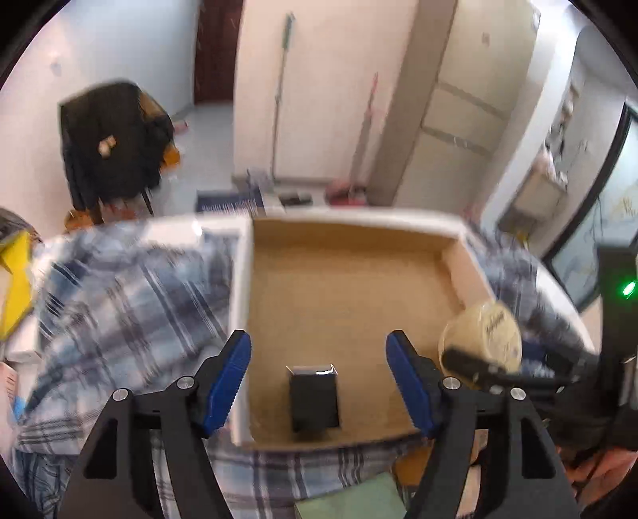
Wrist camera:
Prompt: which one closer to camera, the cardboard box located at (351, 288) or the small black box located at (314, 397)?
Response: Should be the small black box.

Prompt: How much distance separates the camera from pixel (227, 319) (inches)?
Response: The depth is 7.5 inches.

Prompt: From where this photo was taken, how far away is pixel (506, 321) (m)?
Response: Its depth is about 0.153 metres.

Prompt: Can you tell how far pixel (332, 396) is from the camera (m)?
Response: 0.139 metres or so.

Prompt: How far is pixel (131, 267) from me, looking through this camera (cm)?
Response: Approximately 18.0 centimetres.

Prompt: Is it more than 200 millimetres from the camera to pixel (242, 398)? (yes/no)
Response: no

